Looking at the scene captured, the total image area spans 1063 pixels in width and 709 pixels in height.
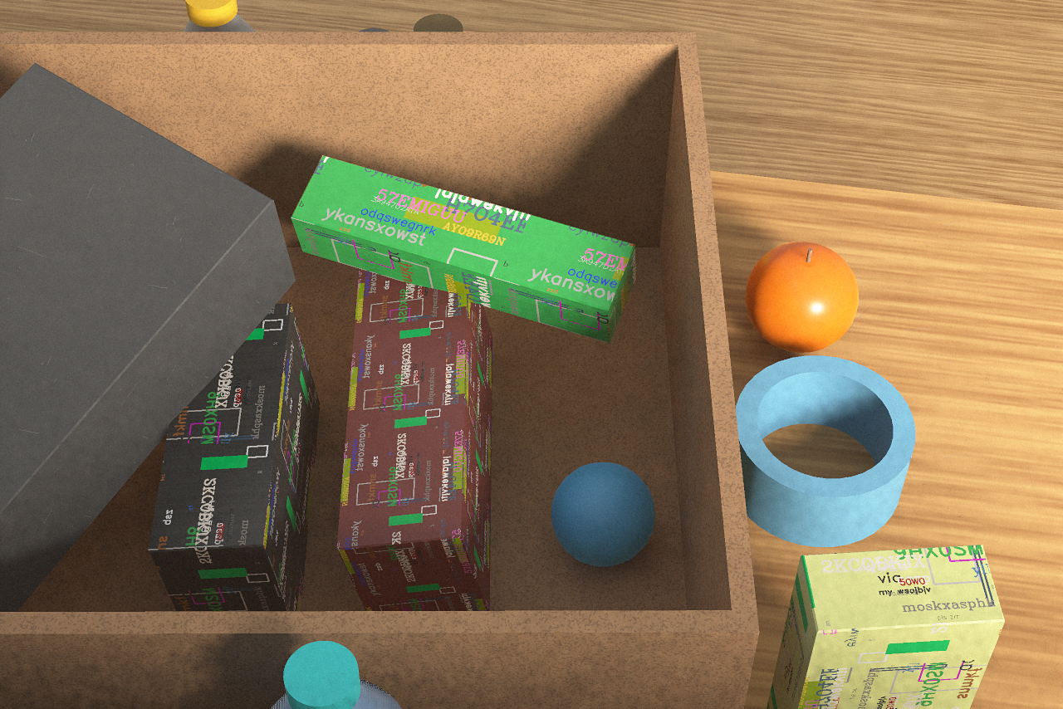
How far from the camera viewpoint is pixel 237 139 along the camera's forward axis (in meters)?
1.04

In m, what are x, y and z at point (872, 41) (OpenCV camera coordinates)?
(0.527, -0.483, 2.653)

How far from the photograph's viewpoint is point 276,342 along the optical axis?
3.060ft

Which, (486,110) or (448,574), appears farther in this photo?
(486,110)

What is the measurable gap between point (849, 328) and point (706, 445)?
0.27 metres

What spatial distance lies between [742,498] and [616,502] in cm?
14.6

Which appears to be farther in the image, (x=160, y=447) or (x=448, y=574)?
(x=160, y=447)

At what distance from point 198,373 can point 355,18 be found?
186.3 cm

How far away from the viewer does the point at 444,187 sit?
42.10 inches

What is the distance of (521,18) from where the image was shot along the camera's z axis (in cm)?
268.5

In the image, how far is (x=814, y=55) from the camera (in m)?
2.63

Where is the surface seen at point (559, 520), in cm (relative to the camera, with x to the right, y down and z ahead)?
(1.5, 9.0, 92.5)

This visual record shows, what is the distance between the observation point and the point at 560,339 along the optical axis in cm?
105.9

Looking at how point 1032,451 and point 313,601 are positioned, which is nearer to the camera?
point 313,601

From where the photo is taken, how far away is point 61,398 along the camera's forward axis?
82.5cm

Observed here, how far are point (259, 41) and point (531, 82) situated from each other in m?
0.16

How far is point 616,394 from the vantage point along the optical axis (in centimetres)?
103.1
